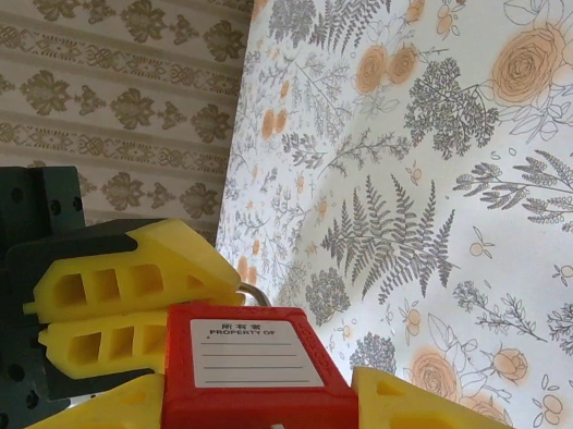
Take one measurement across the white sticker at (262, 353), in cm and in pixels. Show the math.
Actual size ~ 2.5 cm
Edge pixels: (193, 353), (306, 353)
Apparent size = 306 - 193 = 113 px
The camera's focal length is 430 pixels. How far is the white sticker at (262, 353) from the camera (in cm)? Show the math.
Depth = focal length * actual size / apparent size = 430 * 2.5 / 113 = 9.5 cm
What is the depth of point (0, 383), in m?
0.143
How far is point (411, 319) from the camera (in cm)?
29.4
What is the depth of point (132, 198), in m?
0.752
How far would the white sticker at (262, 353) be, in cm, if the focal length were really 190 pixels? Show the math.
Depth = focal length * actual size / apparent size = 190 * 2.5 / 113 = 4.2 cm
